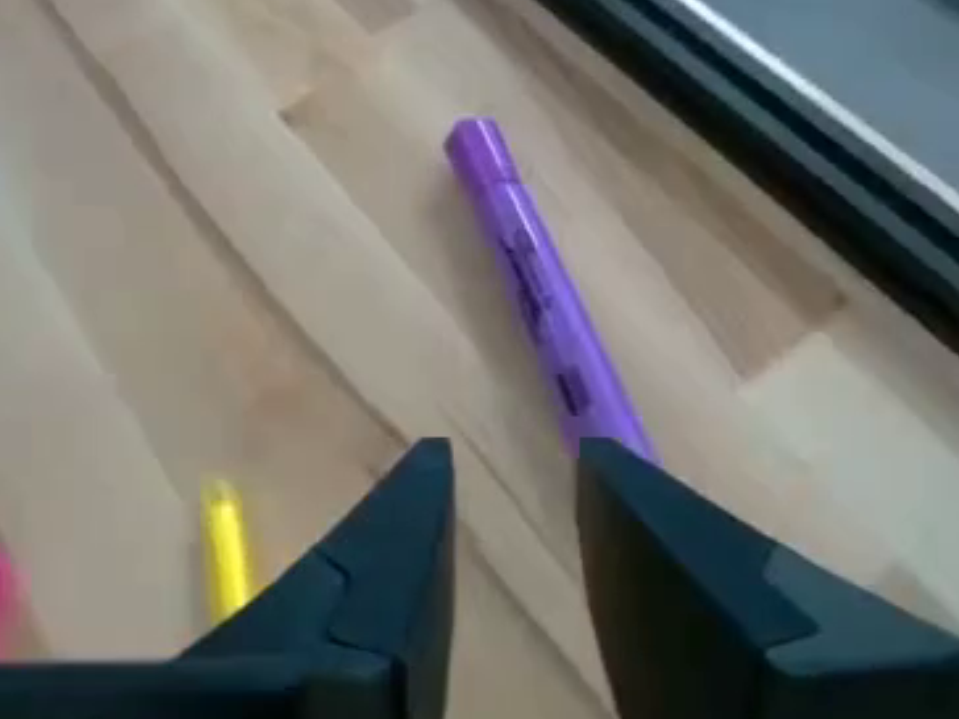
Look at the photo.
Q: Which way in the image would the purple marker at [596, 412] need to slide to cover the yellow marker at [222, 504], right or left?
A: left
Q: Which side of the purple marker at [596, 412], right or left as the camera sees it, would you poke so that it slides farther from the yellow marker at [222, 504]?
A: left
